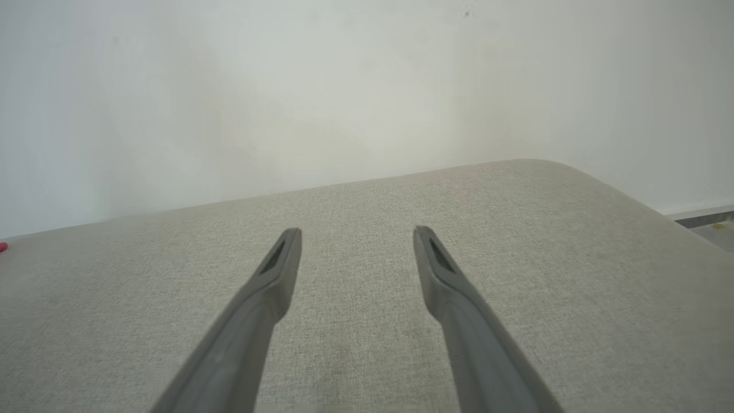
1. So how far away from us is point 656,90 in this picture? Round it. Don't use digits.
twenty inches
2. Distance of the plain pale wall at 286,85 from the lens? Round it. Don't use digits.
nineteen inches
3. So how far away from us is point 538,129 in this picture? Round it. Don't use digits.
twenty-two inches
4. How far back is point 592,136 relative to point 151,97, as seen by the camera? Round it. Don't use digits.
three inches
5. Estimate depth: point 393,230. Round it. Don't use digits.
eleven inches
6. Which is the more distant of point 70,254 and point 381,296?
point 70,254
